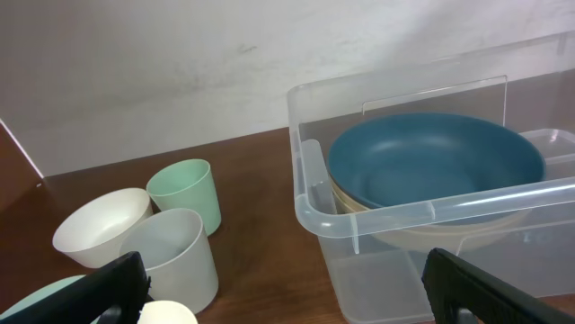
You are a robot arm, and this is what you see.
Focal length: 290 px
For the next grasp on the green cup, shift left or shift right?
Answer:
left
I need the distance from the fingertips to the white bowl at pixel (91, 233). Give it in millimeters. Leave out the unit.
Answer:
412
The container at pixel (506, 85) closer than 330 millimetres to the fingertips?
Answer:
nope
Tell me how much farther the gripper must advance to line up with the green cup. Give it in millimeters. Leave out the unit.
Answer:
260
